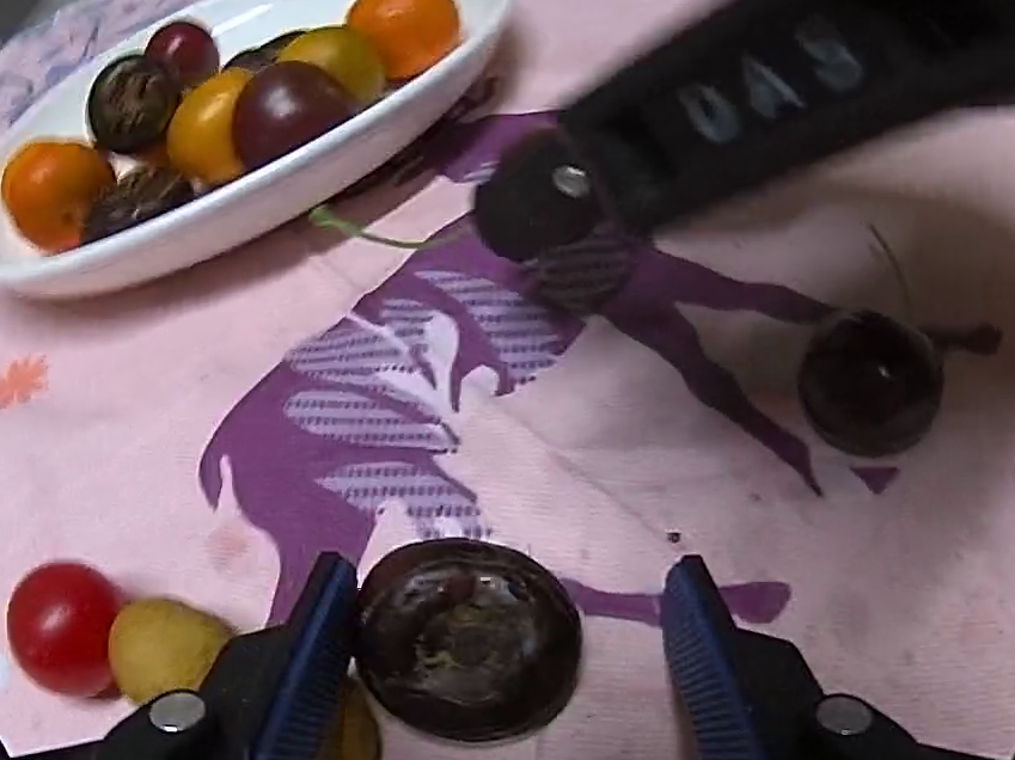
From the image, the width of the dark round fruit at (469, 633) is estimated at 1.4 inches.
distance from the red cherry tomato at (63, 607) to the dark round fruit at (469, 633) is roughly 3.3 inches
